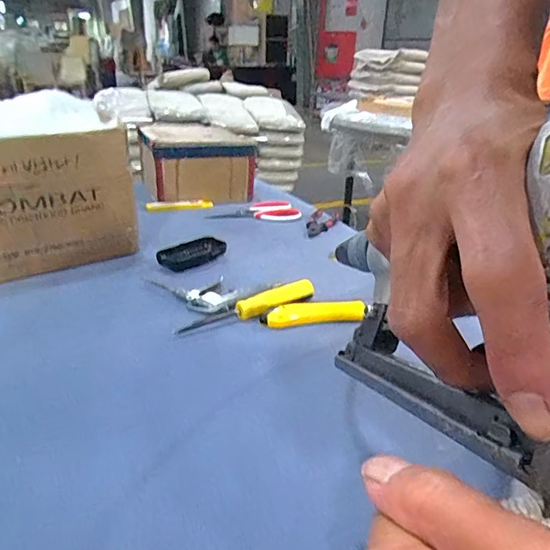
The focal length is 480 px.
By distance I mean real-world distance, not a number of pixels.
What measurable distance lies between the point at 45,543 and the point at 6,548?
0.080 ft

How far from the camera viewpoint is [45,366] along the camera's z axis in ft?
1.639

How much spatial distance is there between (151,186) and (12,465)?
2.137 feet

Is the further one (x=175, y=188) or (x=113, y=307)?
(x=175, y=188)

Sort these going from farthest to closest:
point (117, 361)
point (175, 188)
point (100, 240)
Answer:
1. point (175, 188)
2. point (100, 240)
3. point (117, 361)

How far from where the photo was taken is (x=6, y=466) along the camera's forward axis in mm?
386

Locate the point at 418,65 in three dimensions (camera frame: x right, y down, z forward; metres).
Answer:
(0.766, -1.115, 2.542)

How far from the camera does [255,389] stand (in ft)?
1.579

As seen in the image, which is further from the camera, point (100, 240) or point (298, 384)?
point (100, 240)

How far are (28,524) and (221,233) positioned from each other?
1.944 ft

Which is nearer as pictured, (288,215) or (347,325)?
(347,325)

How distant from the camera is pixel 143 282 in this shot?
670 millimetres

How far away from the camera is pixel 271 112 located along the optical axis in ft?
6.854

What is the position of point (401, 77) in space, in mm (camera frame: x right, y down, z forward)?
(664, -1041, 2519)

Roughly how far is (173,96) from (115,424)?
1889 millimetres

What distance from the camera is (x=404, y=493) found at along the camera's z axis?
14.4 cm

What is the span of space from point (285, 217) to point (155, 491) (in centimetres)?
66.9

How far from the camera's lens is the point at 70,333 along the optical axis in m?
0.553

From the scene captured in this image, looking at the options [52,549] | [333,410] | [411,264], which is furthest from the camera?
[333,410]

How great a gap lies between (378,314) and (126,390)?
304 millimetres

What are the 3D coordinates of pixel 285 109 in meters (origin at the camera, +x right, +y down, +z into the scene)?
(0.043, -0.699, 2.023)

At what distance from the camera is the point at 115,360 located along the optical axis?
0.513 meters

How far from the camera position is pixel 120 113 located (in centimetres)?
187.2
